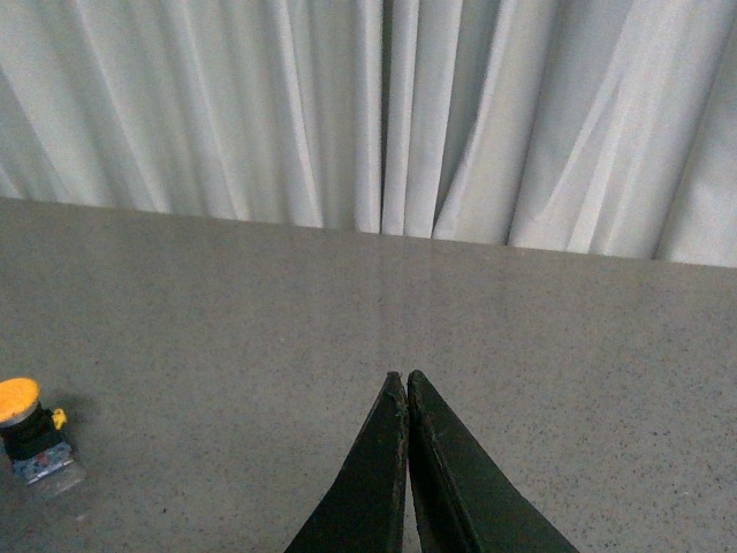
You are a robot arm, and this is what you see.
Prompt: In the gripper frame, what is the left/right and up/down move toward the yellow button near [19, 392]?
Response: left by 248 mm, then down by 152 mm

Prompt: Report the distance the yellow button near [19, 392] lies ahead of the fingertips along the gripper's heading.
Response: around 155 mm

